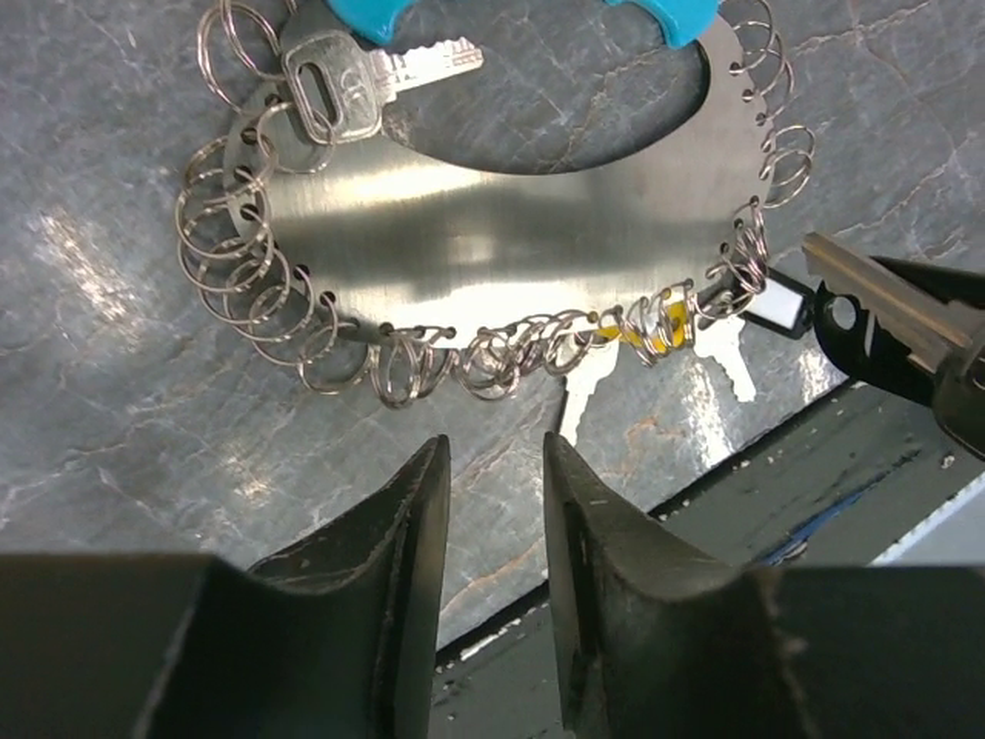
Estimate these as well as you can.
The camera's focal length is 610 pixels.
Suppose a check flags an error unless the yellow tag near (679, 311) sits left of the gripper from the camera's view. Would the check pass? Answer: no
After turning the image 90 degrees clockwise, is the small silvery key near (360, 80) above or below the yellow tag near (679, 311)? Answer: above
